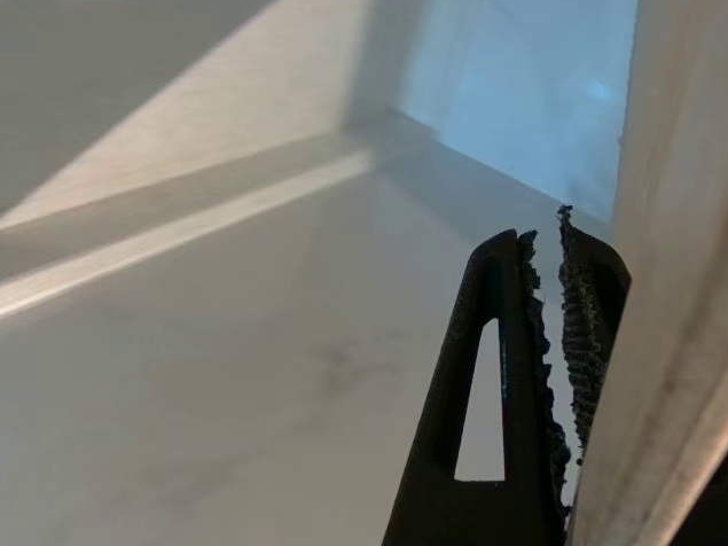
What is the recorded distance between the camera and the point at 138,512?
324 millimetres

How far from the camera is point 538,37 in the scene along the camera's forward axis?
0.676 m

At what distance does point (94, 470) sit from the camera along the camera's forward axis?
33.7cm

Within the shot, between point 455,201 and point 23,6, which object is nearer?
point 23,6

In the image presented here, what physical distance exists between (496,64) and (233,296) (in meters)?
0.389

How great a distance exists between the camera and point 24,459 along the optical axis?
336mm

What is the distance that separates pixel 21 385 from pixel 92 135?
0.145 meters

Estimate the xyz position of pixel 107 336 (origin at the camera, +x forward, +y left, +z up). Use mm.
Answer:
(407, 130, -33)

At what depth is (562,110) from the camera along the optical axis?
27.10 inches

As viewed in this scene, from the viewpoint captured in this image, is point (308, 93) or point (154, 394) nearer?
point (154, 394)

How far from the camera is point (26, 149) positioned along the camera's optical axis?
1.330ft

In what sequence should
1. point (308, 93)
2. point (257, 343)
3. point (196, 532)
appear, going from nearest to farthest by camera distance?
point (196, 532), point (257, 343), point (308, 93)

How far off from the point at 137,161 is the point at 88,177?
3.3cm

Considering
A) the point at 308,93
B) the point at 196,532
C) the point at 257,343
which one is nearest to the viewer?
the point at 196,532

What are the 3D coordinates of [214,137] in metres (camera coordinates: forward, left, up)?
(0.522, 0.098, 0.091)

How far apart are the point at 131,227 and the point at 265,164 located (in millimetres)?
133

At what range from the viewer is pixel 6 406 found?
35.6cm

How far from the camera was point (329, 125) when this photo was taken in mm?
636

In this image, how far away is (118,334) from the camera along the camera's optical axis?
0.410 m

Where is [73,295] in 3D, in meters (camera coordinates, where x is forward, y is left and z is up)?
(0.424, 0.152, -0.012)

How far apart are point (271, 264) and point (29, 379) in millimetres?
164

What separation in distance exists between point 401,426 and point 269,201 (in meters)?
0.219

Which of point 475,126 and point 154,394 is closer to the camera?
point 154,394
